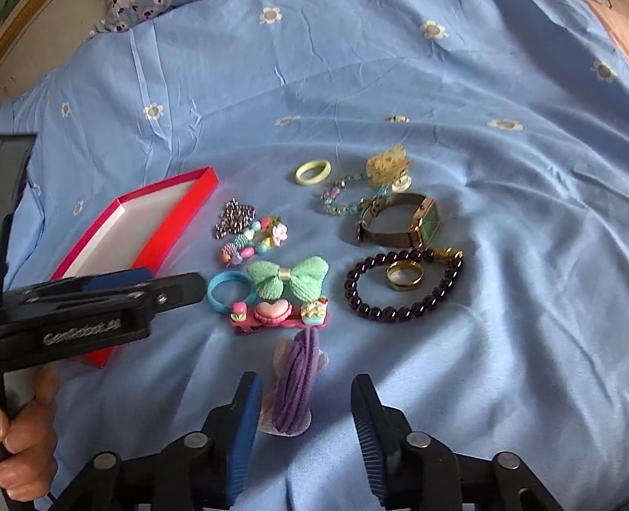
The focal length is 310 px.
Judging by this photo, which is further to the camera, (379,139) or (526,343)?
(379,139)

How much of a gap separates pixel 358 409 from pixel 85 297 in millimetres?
120

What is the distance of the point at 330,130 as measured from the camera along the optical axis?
389mm

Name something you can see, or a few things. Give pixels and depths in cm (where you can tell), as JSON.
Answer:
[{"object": "pink clip", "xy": [280, 316], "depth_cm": 17.0}, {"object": "black bead bracelet", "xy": [403, 284]}, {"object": "green bow", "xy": [287, 274], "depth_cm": 17.0}, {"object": "purple hair tie", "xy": [294, 388]}, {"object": "watch", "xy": [398, 224]}]

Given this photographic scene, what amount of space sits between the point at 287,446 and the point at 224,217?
9.92 inches

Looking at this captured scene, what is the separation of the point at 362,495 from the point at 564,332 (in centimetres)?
12.5

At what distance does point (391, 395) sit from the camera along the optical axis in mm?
121

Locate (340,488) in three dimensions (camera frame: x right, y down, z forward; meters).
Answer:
(0.012, 0.097, 0.104)

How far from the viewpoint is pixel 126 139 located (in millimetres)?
593

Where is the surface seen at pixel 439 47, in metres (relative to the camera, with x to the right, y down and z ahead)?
(0.220, -0.378, 0.433)

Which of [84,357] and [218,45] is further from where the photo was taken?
[218,45]

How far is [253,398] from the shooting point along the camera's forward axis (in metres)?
0.097

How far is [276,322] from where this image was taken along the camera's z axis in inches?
6.67

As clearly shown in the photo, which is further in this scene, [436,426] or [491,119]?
[491,119]

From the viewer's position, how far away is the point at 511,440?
94 mm

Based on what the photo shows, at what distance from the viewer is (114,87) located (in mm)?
544

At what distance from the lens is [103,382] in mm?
178

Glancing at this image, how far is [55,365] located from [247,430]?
29.1 centimetres
